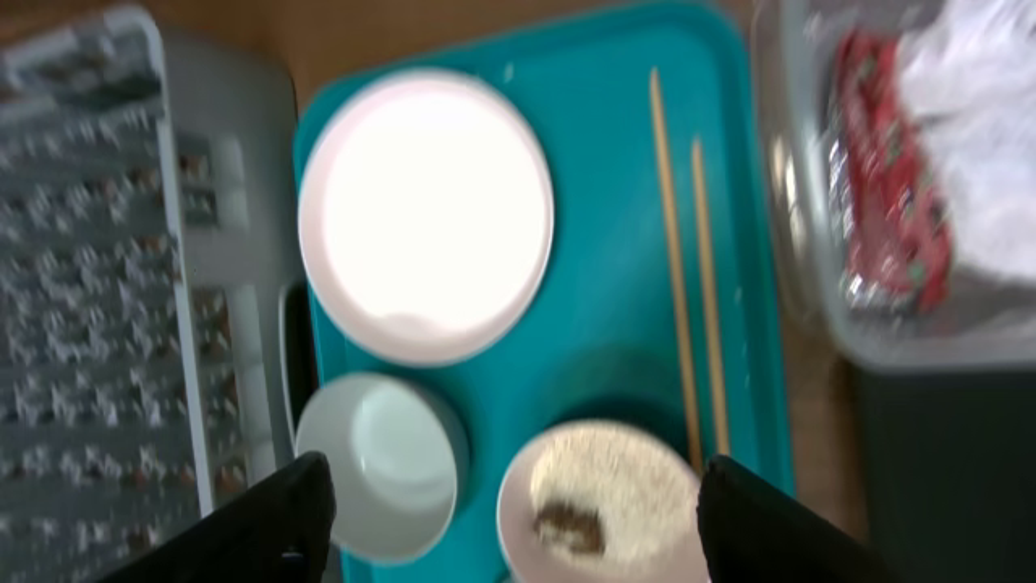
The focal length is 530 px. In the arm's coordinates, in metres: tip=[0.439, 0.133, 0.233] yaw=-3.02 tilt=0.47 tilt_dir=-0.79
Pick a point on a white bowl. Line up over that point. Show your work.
White bowl: at (426, 208)
Going straight down, the gripper lands at: (630, 326)
Offset right in the picture: about -0.136 m
Offset up in the picture: about 0.073 m
Picture right, in the arm's axes = (cos(yaw), sin(yaw)) = (cos(-3.02), sin(-3.02)) = (-0.993, -0.121)
Picture up, in the arm's axes = (-sin(yaw), cos(yaw)) = (0.121, -0.993)
Move = offset right * picture right + offset up * picture up = -0.136 * (-0.993, -0.121) + 0.073 * (0.121, -0.993) = (0.144, -0.056) m
New position = tip + move = (0.439, 0.133) + (0.144, -0.056) = (0.583, 0.077) m
Distance to move = sqrt(0.144^2 + (-0.056)^2) = 0.155 m
Already lined up (within 0.02 m)? 0.155 >= 0.02, so no
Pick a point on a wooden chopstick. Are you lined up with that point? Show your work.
Wooden chopstick: at (656, 81)
Going straight down, the gripper lands at: (630, 326)
Offset right in the picture: about 0.011 m
Offset up in the picture: about 0.143 m
Picture right, in the arm's axes = (cos(yaw), sin(yaw)) = (cos(-3.02), sin(-3.02)) = (-0.993, -0.121)
Picture up, in the arm's axes = (-sin(yaw), cos(yaw)) = (0.121, -0.993)
Move = offset right * picture right + offset up * picture up = 0.011 * (-0.993, -0.121) + 0.143 * (0.121, -0.993) = (0.006, -0.143) m
New position = tip + move = (0.439, 0.133) + (0.006, -0.143) = (0.445, -0.010) m
Distance to move = sqrt(0.006^2 + (-0.143)^2) = 0.143 m
Lined up (within 0.02 m)? 0.143 >= 0.02, so no
